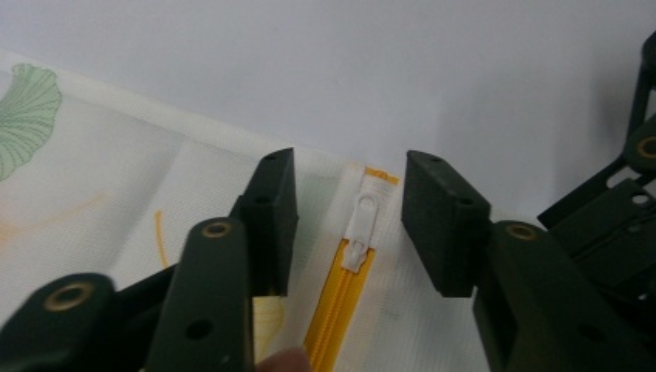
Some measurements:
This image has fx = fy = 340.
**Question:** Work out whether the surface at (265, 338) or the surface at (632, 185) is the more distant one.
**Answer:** I'd go with the surface at (265, 338).

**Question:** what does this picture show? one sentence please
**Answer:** a dark gripper is positioned around the white pull tab of a yellow-orange zipper on a piece of white printed fabric.

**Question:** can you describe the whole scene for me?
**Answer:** two dark gripper jaws reach in over a white fabric item with a yellow-orange zipper and a white pull tab. the fabric has a green leaf-like print on the left, and it's lying on a plain pale surface. part of another dark mechanical piece shows at the right edge, and what looks like a fingertip peeks in at the bottom.

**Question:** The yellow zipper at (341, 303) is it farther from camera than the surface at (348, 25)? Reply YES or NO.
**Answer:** NO.

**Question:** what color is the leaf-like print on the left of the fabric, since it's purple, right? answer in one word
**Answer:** green

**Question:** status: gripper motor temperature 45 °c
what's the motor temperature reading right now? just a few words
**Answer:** 45 °c

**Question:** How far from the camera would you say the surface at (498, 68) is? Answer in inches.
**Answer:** Around 6.2 inches.

